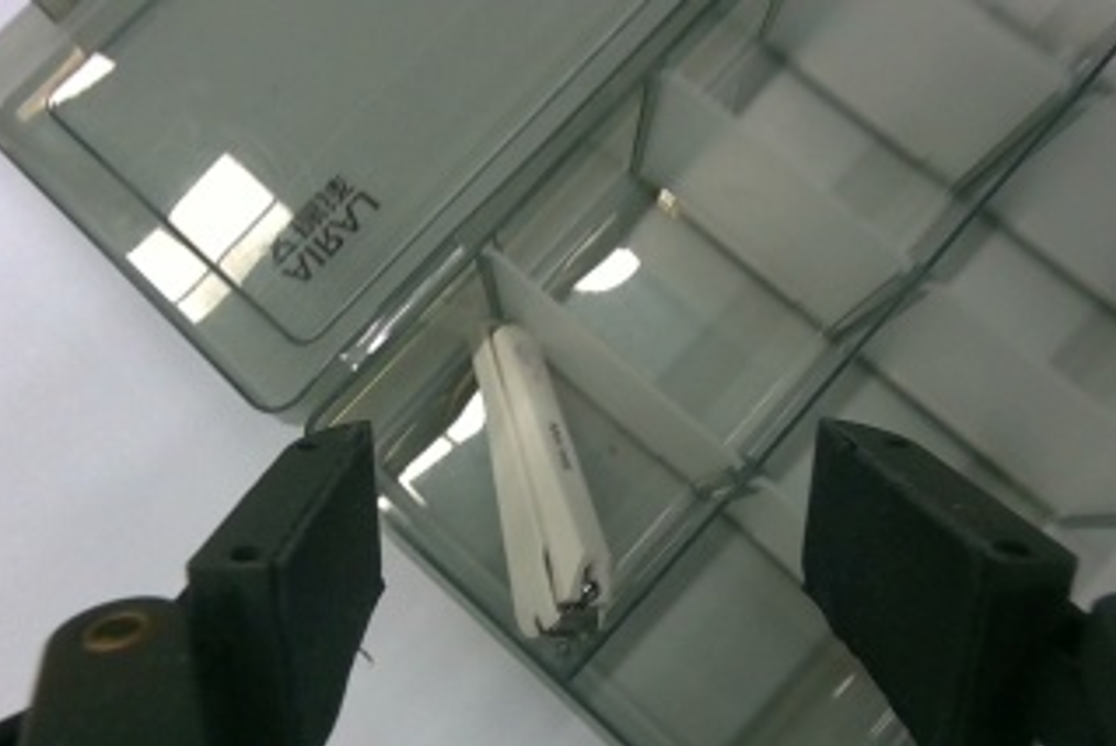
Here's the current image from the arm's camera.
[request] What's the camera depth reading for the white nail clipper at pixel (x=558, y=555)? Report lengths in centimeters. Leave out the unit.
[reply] 13.8
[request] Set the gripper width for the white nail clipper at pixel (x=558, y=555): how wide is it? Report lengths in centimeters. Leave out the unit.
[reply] 1.6
